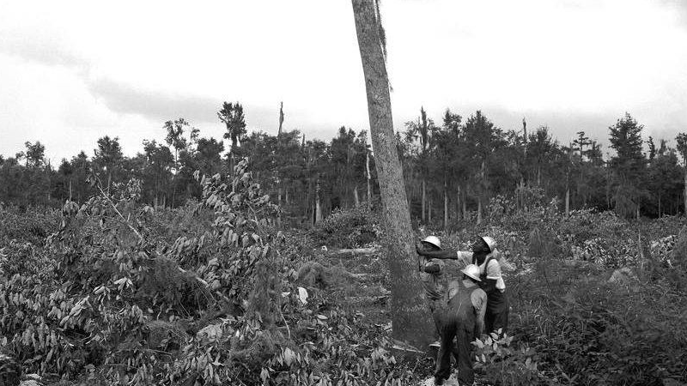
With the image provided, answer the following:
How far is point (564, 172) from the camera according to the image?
55409 mm

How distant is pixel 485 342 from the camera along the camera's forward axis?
598 centimetres

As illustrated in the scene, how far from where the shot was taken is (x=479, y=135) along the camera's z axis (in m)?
46.7

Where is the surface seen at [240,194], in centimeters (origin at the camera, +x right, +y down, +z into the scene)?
(-104, 1, 636)

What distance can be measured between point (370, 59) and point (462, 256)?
8.89 ft

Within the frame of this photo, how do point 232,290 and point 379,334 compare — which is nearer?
point 232,290

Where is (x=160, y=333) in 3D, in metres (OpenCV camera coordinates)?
(-1.82, 1.39, 6.32)

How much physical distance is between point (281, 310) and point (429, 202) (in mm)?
43744

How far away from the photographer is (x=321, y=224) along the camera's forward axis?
24.9 metres

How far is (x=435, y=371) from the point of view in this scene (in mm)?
6364

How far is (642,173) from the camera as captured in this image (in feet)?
171

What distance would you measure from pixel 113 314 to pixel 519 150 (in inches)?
2168

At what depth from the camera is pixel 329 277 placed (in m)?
10.8

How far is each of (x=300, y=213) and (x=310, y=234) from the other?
938 inches

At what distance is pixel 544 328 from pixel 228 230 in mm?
3737

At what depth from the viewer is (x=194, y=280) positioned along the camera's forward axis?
22.3ft

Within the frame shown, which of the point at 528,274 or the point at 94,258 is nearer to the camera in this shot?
the point at 94,258

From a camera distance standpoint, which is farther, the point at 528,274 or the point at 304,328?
the point at 528,274

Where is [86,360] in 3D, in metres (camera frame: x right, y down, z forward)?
(-2.67, 1.74, 6.66)

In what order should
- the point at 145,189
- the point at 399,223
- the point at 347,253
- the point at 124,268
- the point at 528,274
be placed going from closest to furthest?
the point at 124,268, the point at 399,223, the point at 528,274, the point at 347,253, the point at 145,189

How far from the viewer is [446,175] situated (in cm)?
4220

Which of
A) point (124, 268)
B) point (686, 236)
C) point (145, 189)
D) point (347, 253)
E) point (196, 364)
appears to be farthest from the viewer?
point (145, 189)

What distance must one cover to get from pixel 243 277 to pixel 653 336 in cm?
392
